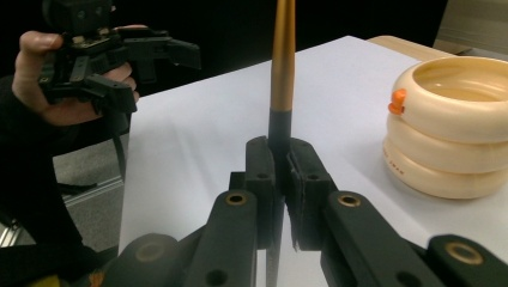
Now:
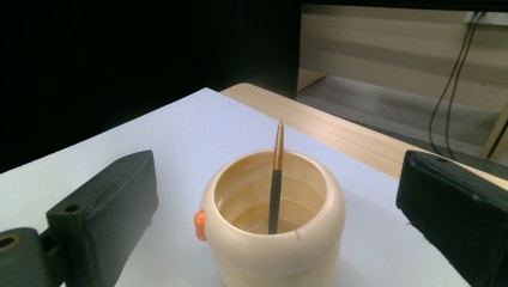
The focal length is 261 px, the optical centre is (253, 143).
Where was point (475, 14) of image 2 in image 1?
out of view
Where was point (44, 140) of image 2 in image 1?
[199, 74]
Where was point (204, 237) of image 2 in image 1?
[400, 108]
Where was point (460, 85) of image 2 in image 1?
out of view
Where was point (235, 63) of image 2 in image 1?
[366, 24]
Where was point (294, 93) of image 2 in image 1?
hidden
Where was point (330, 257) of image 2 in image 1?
out of view
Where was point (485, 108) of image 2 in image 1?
out of view
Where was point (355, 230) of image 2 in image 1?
out of view
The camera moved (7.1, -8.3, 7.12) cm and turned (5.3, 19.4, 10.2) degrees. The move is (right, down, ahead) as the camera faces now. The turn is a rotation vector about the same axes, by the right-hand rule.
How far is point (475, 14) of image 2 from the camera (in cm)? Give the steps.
Match in image 1: out of view, so can't triangulate
Depth ≈ 99.5 cm
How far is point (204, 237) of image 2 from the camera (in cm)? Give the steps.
Match in image 1: (400, 108)
Lens distortion: small
Without the rotation = (400, 108) rotated by (-5.3, -19.4, -10.2) degrees = (293, 120)
Parallax in y = 120 − 237 = -117 px
Pixels from centre = 120 − 143 = -23 px
Depth = (focal length × move down − pixels from centre × move ahead) / parallax = (261 × (-8.3) − (-23) × 7.12) / (-117) = (-2166.3 − (-163.76)) / (-117) = -2002.54 / (-117) = 17.1 cm
